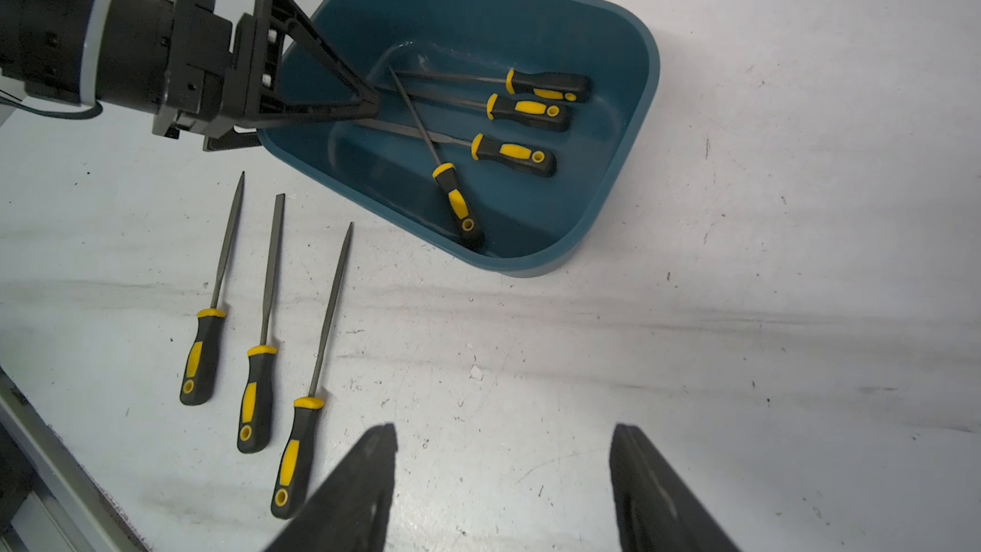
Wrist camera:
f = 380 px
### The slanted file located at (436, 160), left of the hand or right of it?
left

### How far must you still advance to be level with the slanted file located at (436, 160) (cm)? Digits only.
21.8

